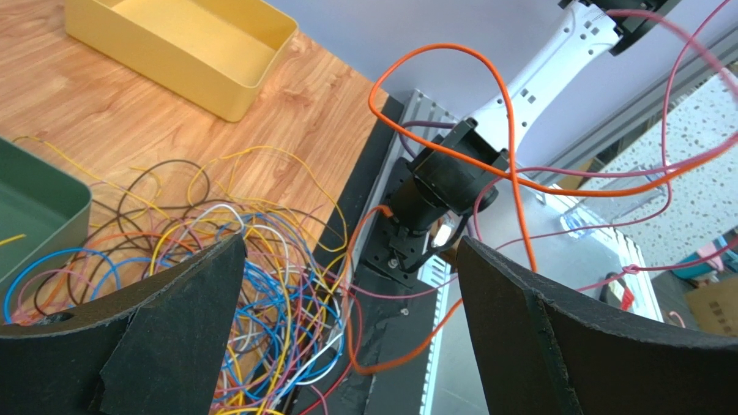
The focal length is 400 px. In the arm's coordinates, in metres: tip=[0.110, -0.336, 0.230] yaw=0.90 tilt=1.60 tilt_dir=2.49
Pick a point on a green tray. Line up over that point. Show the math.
Green tray: pixel (29, 199)
Spot straight below the gripper: (214, 395)
Error right in the picture ≈ -0.172 m
Error up in the picture ≈ 0.112 m
Picture right, in the arm's axes = (cos(yaw), sin(yaw)) = (cos(0.90), sin(0.90)) = (0.622, 0.783)
Picture up, in the arm's axes = (-sin(yaw), cos(yaw)) = (-0.783, 0.622)
Move = error right × picture right + error up × picture up = -0.172 × (0.622, 0.783) + 0.112 × (-0.783, 0.622) = (-0.195, -0.065) m
Target = tip + move = (0.110, -0.336) + (-0.195, -0.065) = (-0.085, -0.401) m
Distance to move = √((-0.195)² + (-0.065)²) = 0.206 m
Lined up before moving (within 0.02 m)? 0.206 ≥ 0.02, so no
